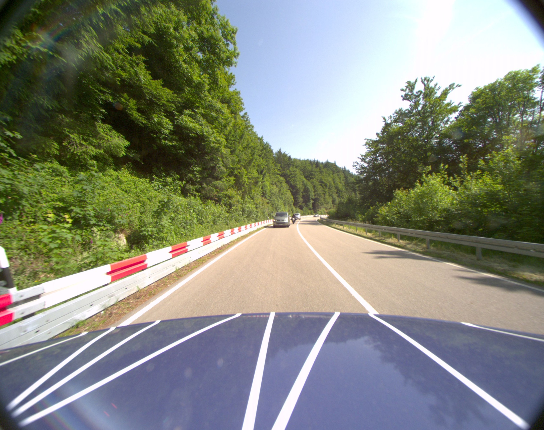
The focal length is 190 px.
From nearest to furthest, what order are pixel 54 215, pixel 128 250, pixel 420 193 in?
pixel 54 215, pixel 128 250, pixel 420 193

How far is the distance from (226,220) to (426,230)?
14352 mm

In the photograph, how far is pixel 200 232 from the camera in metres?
10.1

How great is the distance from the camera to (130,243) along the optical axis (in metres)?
6.84

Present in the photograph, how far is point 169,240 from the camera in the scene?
7901 mm

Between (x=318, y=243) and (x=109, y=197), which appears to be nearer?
(x=109, y=197)

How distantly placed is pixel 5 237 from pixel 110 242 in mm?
2007

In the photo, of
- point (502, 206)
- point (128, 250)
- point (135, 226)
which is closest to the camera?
point (128, 250)

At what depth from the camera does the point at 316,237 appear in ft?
44.1

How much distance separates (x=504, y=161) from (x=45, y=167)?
1833 cm

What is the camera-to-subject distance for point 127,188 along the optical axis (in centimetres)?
882

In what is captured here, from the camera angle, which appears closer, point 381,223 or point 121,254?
point 121,254

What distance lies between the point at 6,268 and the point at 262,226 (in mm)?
20518

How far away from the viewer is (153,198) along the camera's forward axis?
978 cm

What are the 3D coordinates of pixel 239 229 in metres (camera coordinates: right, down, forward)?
(-2.36, 0.84, 13.40)

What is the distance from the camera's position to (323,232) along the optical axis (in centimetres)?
1657

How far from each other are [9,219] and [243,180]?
24.1m

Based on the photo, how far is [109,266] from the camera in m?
4.93

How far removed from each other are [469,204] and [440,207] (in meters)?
2.24

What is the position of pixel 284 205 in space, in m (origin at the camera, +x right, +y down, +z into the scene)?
(4.08, -4.40, 69.70)

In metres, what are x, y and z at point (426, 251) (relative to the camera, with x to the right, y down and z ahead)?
(6.51, 1.46, 8.12)

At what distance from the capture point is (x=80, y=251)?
5.47 metres
